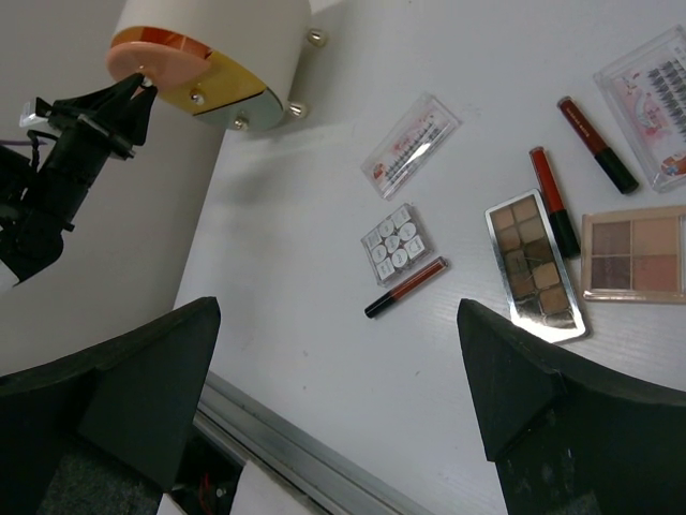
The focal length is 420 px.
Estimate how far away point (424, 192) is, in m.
0.45
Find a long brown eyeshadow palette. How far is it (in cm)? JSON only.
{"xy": [543, 306], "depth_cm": 33.7}
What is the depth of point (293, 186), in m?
0.63
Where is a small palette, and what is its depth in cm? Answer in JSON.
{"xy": [397, 246], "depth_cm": 45.2}
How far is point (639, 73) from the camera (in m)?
0.33
